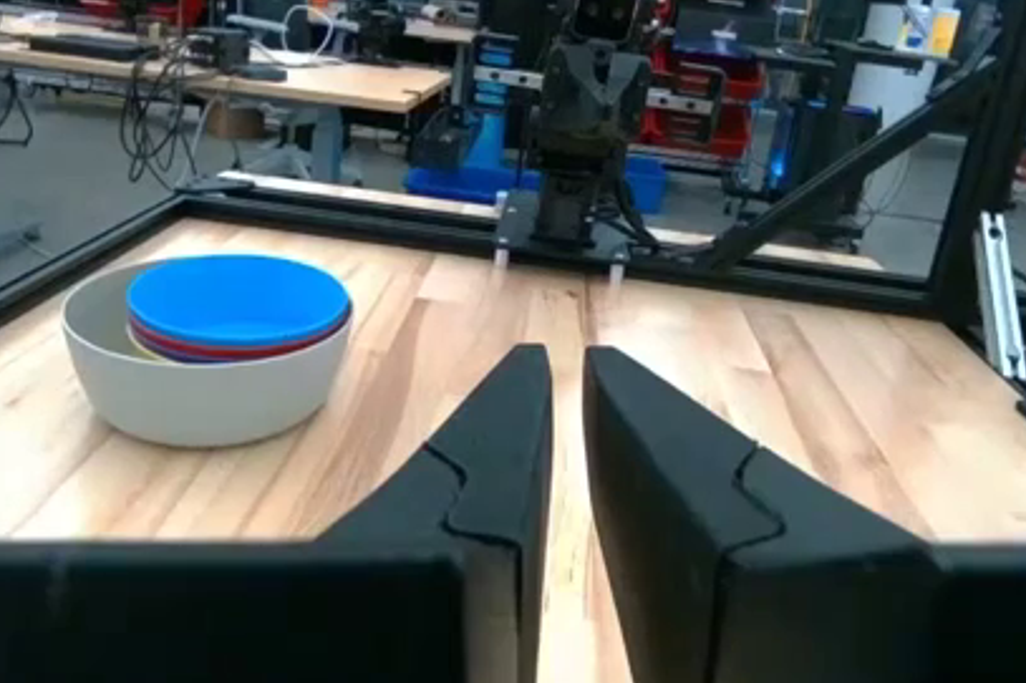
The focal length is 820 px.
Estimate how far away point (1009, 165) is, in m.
0.693
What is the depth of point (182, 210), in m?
0.773
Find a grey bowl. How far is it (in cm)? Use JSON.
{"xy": [207, 391], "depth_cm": 40.4}
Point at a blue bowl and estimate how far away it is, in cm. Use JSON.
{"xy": [240, 301], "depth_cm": 49.5}
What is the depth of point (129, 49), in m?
2.357
